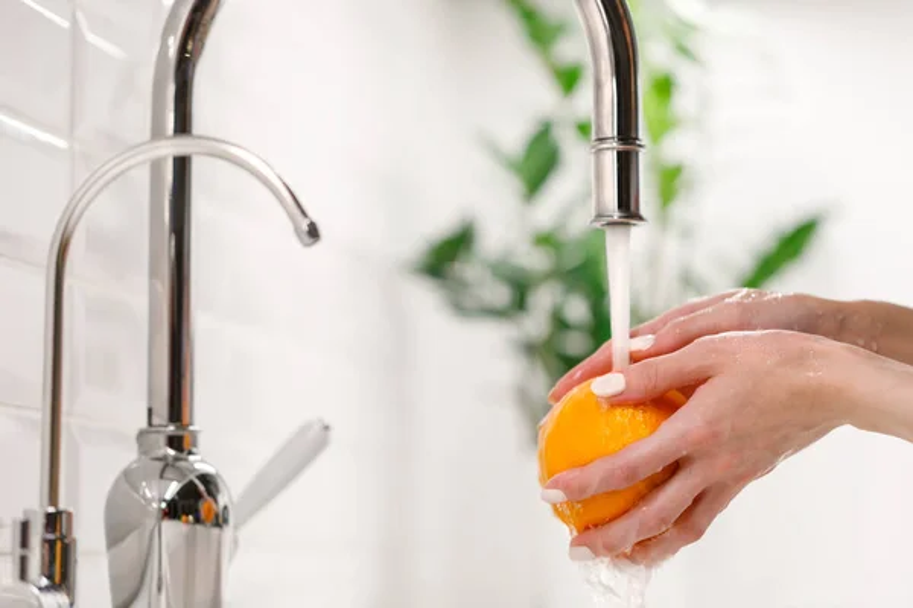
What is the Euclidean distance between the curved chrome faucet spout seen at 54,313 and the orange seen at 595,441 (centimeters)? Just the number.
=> 27.7
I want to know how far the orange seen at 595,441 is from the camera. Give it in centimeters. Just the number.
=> 98.3
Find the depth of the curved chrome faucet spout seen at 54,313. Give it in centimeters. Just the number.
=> 93.1
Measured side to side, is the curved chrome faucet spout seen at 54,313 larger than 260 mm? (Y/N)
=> N
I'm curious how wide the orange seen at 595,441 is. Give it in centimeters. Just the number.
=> 6.8
